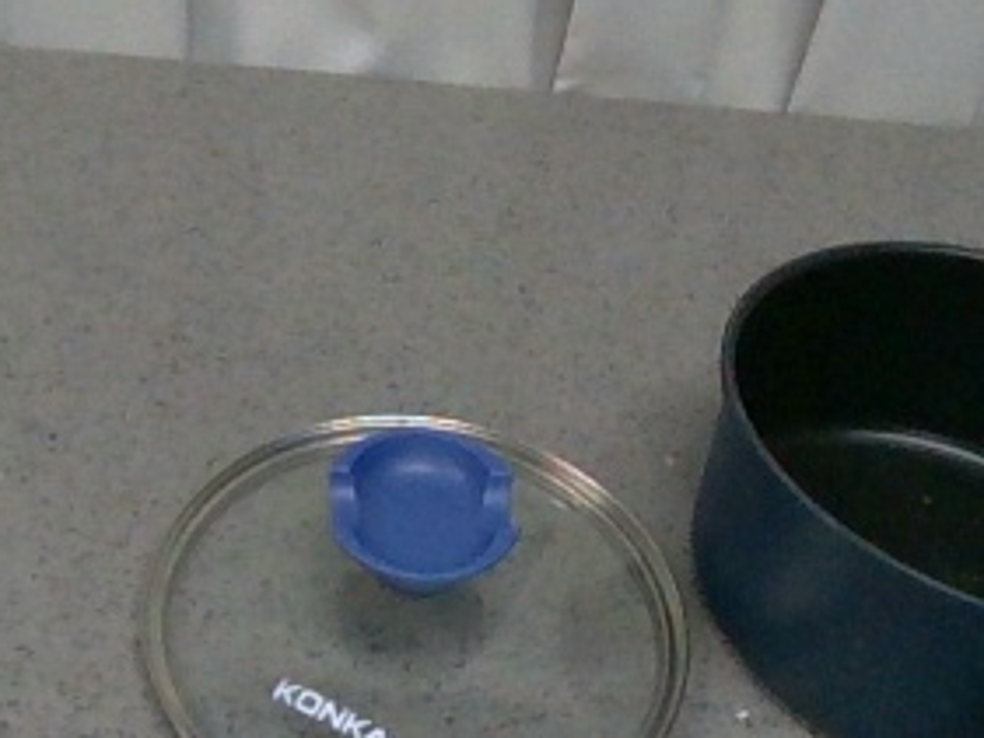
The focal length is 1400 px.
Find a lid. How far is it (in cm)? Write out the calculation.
Position in the image: (414, 631)
Edges: (145, 638), (684, 638)
Apparent size = 684 - 145 = 539 px
Physical size ≈ 16.8 cm
Depth = focal length * physical size / apparent size = 1400 * 16.8 / 539 = 43.6 cm
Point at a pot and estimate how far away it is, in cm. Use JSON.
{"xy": [926, 400], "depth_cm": 51.0}
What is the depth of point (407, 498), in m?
0.427
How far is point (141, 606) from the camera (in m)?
0.437
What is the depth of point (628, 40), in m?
0.724
